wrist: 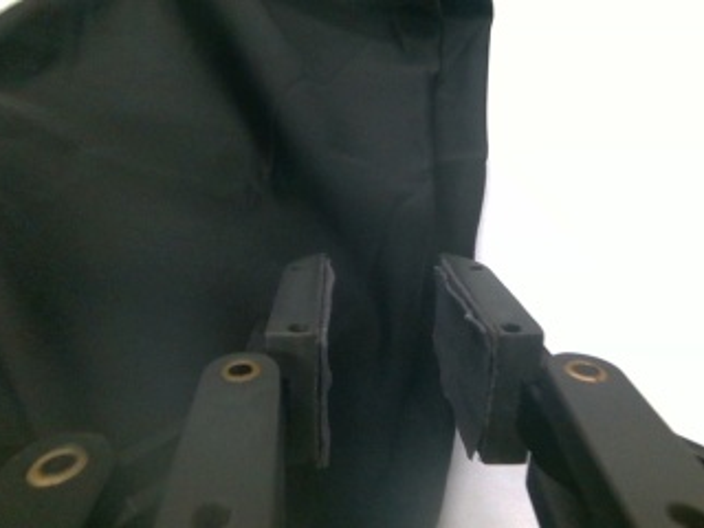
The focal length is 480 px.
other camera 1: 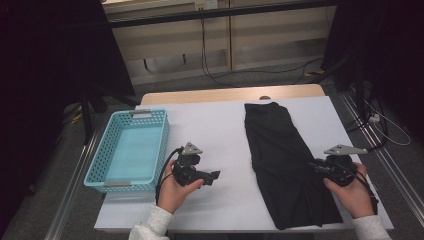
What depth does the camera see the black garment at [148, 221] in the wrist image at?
0.159 meters
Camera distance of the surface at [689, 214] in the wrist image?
0.162 meters
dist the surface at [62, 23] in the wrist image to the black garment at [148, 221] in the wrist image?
0.096 meters
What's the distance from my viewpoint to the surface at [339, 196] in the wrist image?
0.163 meters
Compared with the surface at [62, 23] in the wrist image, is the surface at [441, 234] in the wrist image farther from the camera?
No
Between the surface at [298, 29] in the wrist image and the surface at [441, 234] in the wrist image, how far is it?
0.106 meters
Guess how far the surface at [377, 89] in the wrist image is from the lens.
0.180 meters
